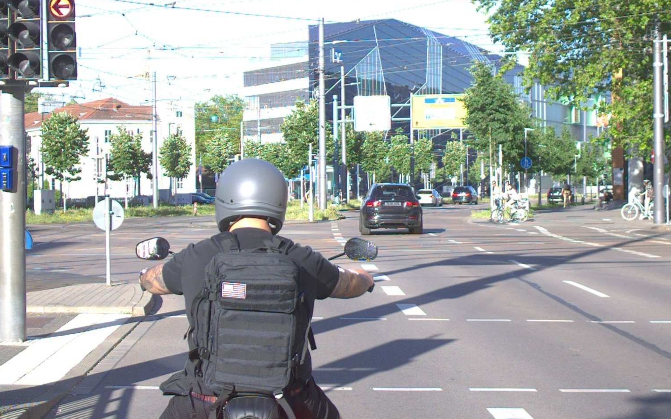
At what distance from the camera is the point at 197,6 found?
32.9 metres

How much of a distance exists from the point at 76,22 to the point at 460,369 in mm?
4675

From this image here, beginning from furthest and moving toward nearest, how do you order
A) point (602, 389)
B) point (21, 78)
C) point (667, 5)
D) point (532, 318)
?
point (667, 5), point (532, 318), point (21, 78), point (602, 389)

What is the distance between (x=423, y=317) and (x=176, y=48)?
27705mm

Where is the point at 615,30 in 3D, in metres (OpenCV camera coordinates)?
(11.97, -7.63, 65.17)

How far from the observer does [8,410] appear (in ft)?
31.1

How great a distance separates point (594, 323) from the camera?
1713 cm

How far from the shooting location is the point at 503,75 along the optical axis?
75.1 m

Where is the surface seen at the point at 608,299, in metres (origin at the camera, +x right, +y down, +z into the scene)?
(3.65, 1.20, 20.36)

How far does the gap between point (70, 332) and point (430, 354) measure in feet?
12.8

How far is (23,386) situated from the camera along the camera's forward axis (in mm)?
11148

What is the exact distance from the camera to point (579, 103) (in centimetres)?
7077

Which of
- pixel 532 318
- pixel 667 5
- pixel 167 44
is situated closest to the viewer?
pixel 532 318

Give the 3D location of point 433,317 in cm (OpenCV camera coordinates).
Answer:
(113, 124, 1760)

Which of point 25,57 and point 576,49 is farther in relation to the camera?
point 576,49

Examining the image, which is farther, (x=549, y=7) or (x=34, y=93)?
(x=549, y=7)

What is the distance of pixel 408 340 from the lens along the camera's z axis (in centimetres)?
1494

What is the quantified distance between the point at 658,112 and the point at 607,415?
57357mm

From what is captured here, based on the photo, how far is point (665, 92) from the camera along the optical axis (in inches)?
2666

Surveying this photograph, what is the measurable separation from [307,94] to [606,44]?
1460 centimetres

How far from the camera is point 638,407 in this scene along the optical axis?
1055 cm

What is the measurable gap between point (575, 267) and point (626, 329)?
10.9 metres

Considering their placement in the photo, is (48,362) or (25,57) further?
(25,57)
